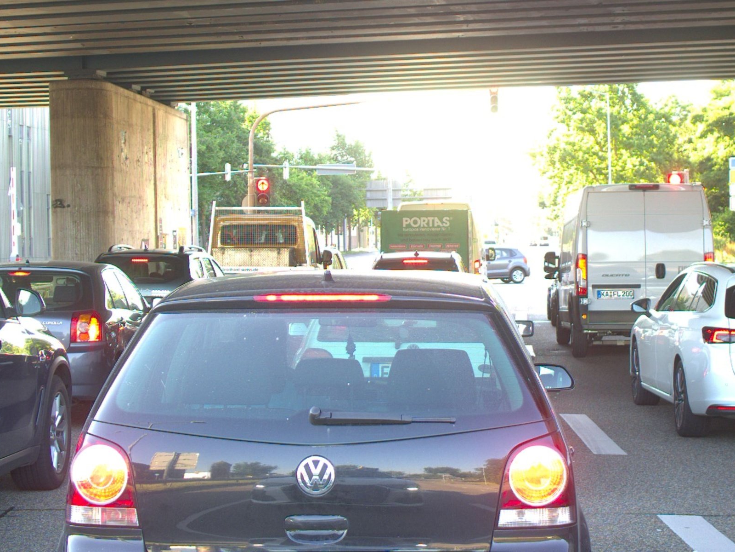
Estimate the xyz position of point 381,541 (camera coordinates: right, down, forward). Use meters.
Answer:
(0.04, 0.73, 4.35)

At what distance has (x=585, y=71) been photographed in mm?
33642

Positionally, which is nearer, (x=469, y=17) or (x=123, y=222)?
(x=469, y=17)

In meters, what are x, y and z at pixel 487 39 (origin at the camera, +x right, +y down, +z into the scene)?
(2.22, -4.35, 29.22)

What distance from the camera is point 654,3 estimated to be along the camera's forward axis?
23700 millimetres

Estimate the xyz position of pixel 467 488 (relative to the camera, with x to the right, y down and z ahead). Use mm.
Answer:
(284, 597, 4450)

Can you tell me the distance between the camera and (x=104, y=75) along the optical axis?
3081 cm

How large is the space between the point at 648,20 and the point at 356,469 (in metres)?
22.1

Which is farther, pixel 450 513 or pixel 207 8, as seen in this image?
pixel 207 8

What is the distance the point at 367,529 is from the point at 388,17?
2087 centimetres

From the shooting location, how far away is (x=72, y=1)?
72.7 ft

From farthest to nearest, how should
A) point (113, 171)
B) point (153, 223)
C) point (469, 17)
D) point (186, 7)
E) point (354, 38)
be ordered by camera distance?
point (153, 223) > point (113, 171) > point (354, 38) > point (469, 17) > point (186, 7)

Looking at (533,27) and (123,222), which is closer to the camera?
(533,27)

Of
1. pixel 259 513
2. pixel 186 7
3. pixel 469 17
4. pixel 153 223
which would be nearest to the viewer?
pixel 259 513

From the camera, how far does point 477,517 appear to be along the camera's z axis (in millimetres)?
4356

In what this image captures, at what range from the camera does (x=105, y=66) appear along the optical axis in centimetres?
3096

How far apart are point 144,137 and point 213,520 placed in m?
28.3

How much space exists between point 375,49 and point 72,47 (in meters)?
5.77

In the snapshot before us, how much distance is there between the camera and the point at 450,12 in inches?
946

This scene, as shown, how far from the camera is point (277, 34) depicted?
1033 inches

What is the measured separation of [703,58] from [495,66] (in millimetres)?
4144

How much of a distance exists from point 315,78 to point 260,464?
1184 inches

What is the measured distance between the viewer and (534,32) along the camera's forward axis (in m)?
26.5
